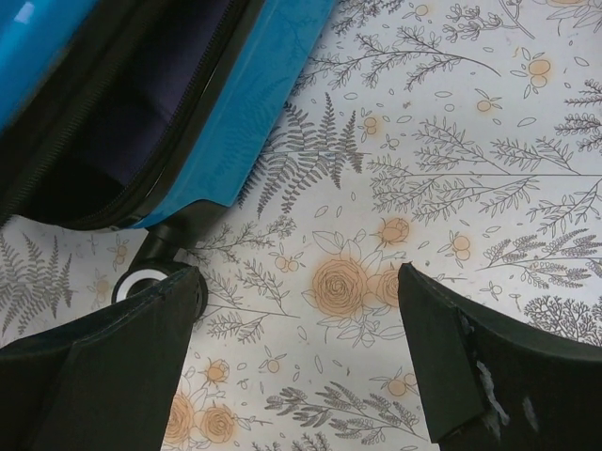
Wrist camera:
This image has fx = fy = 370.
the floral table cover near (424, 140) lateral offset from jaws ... 0.089 m right
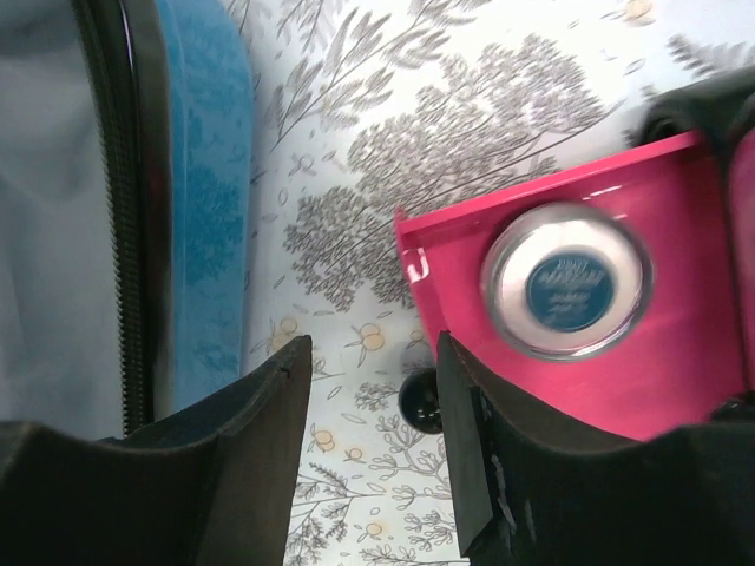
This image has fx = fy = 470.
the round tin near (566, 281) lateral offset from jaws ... 0.075 m right
